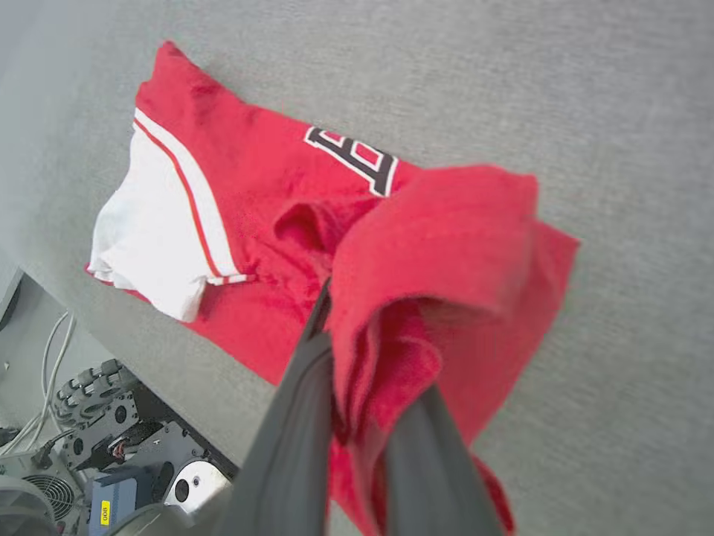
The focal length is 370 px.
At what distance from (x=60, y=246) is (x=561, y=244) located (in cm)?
41.0

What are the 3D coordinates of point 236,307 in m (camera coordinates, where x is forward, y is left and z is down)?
(0.230, 0.077, 0.025)

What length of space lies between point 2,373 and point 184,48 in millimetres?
1351

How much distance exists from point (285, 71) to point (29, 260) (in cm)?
32.9

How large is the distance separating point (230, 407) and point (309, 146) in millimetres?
174

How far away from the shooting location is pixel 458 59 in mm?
206

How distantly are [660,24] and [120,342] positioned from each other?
0.402m

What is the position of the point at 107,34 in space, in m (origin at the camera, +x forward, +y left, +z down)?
(0.379, 0.273, -0.255)

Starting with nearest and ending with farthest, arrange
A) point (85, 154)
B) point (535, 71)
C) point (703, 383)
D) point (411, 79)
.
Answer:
point (703, 383), point (535, 71), point (411, 79), point (85, 154)

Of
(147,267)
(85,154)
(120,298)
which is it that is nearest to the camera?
(147,267)

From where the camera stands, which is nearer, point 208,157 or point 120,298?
point 208,157

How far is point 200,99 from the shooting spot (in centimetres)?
24.8

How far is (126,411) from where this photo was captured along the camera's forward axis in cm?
51.0

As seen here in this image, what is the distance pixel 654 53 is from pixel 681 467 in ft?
0.614

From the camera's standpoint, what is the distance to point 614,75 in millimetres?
175

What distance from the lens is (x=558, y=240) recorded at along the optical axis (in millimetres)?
165

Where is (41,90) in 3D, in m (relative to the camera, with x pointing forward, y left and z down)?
(0.412, 0.379, -0.213)

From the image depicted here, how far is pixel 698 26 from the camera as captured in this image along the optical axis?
0.167m

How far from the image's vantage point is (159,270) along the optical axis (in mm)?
242

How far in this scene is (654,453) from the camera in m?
0.145

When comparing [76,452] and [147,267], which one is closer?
[147,267]

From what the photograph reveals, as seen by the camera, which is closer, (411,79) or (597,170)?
(597,170)

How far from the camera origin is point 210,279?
23.0 centimetres
